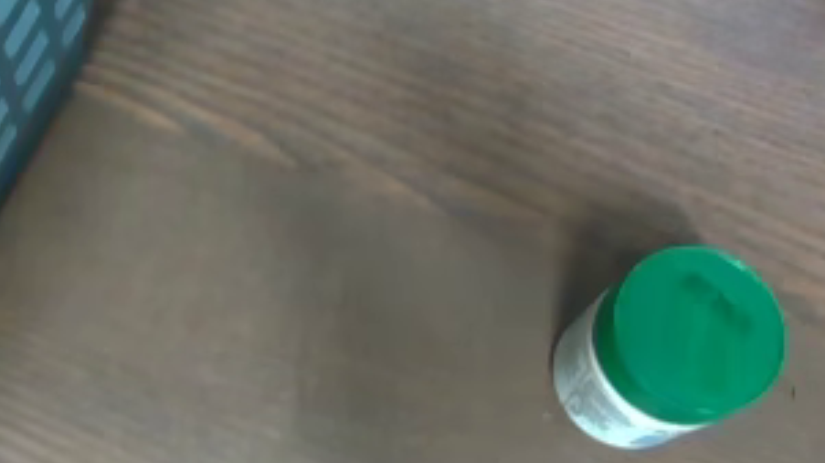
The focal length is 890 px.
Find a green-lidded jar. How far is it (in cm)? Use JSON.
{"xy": [672, 352], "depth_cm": 33.1}
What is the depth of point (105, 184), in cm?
43.7
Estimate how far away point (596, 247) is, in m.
0.431
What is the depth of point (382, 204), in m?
0.436
